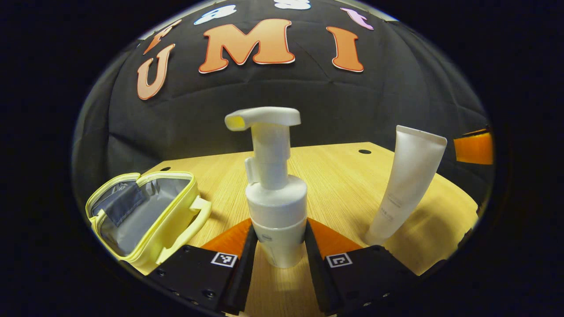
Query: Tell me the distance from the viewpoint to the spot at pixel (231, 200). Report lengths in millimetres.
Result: 293 mm
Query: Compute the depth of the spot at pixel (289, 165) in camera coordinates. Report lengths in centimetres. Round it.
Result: 46 cm
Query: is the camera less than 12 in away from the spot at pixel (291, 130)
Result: no
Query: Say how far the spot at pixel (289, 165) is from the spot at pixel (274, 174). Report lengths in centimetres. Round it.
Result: 37 cm
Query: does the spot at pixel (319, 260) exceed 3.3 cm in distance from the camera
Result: yes
